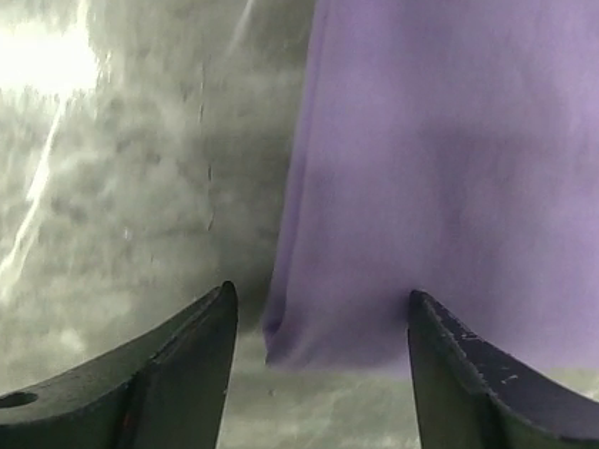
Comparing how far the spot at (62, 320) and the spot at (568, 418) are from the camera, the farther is the spot at (62, 320).
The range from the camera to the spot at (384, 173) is 5.2 inches.
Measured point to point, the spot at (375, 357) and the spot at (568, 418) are 3.8 inches apart.
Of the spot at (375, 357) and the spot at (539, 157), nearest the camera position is the spot at (539, 157).
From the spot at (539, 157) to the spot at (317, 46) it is 2.4 inches.
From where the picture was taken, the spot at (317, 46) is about 4.9 inches away.
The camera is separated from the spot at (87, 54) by 4.8 inches.
